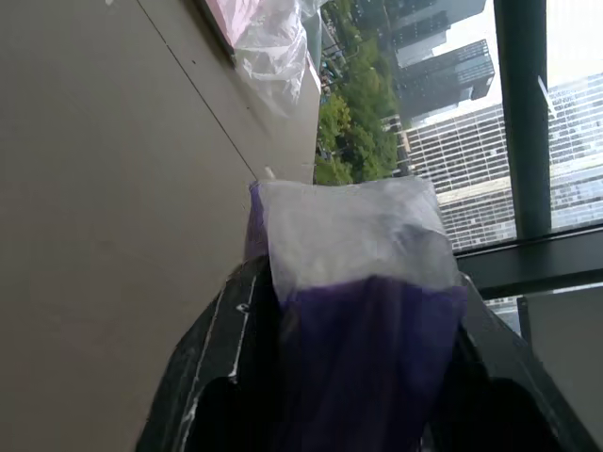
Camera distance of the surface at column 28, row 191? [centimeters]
Close to 16.6 cm.
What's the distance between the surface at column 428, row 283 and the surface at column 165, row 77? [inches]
12.3 in or so.
